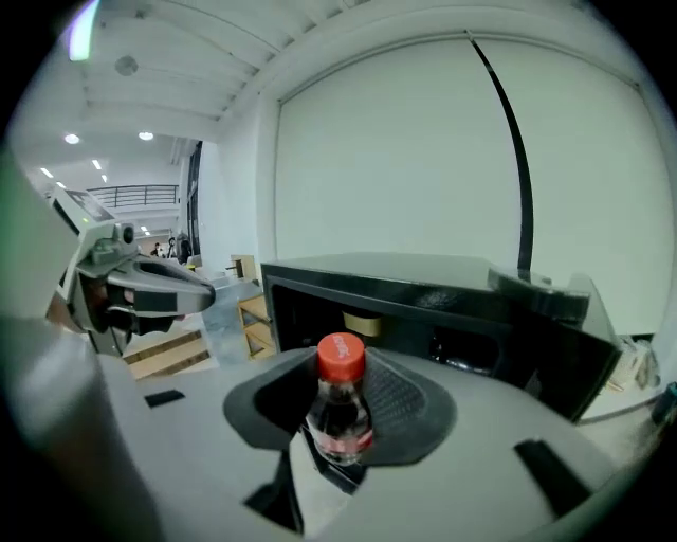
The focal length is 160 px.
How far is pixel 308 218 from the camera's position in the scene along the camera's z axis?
1205 millimetres

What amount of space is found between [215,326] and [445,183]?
1.779m

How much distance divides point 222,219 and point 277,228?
99.3 centimetres

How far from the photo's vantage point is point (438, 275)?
0.491 feet

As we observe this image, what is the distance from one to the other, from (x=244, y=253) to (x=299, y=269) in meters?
1.560

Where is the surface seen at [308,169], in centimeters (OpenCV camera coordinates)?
(-26.3, -79.4, 112.2)

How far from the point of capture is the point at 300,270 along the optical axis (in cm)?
21.3

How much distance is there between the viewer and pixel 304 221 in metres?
1.230

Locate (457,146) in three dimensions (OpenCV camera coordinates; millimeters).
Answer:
(619, -666, 614)

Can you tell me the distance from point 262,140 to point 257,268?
47.90 inches

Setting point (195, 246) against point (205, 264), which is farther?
point (195, 246)

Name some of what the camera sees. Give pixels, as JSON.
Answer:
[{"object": "small dark soda bottle", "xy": [342, 414]}]

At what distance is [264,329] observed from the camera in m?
1.191

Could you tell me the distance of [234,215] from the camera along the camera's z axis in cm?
150.0

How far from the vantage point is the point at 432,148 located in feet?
2.249

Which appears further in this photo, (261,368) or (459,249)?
(459,249)

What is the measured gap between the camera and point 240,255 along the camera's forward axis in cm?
148.2

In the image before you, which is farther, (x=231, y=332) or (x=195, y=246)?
(x=195, y=246)
